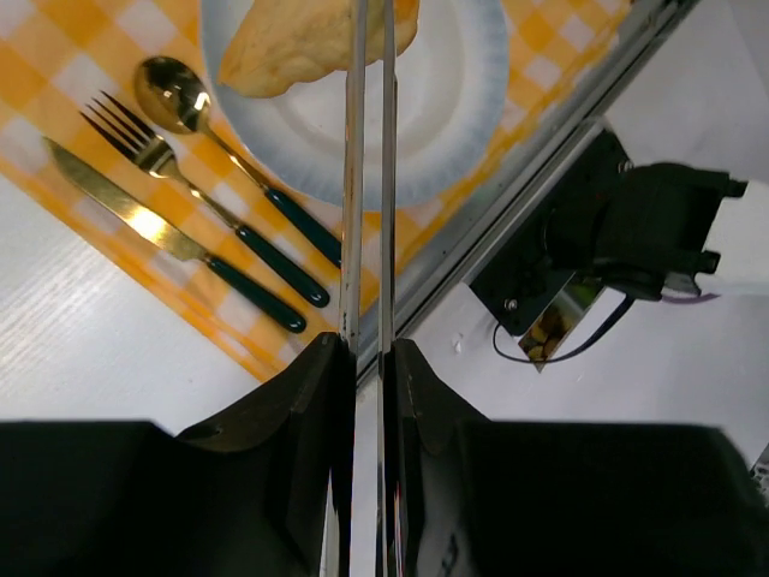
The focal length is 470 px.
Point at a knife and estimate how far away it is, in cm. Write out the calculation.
Pixel: (150, 225)
Edges: (53, 157), (302, 331)
Apparent size = sqrt((302 - 53)^2 + (331 - 157)^2) = 304 px
Real size ≈ 18.6 cm
Distance = focal length * real size / apparent size = 470 * 18.6 / 304 = 28.8 cm
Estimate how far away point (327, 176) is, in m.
0.31
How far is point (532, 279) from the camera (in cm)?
41.9
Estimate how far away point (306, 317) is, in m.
0.35
